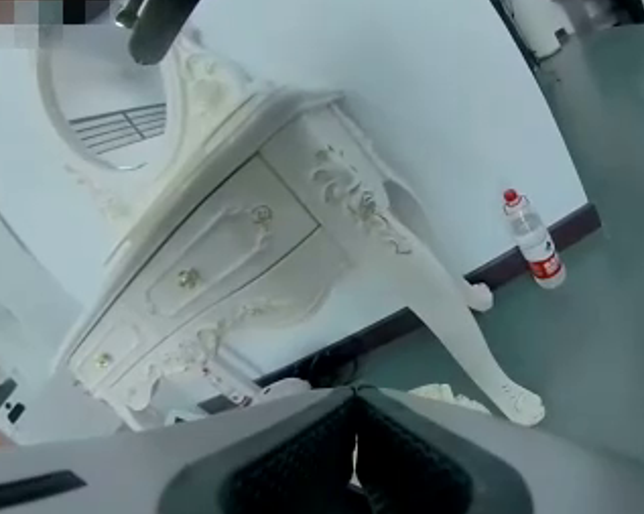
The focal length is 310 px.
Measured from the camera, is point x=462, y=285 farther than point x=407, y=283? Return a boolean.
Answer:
true
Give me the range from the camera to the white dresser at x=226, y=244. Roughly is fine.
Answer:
388 millimetres
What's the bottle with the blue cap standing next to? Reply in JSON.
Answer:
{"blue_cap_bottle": null, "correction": "the bottle's cap is red, not blue", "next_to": "the wall"}
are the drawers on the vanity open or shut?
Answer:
The drawers are shut.
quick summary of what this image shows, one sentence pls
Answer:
A tilted wrist-camera view of an ornate white vanity with a mirror against a white wall, a clear plastic bottle on the greenish floor, and the gripper at the bottom edge.
